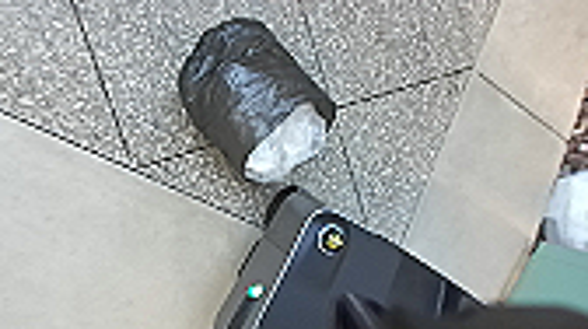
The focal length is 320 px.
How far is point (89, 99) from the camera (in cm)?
68.6
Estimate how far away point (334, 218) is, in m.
0.61
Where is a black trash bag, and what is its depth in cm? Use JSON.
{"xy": [246, 85], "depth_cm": 65.8}
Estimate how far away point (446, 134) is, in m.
1.02
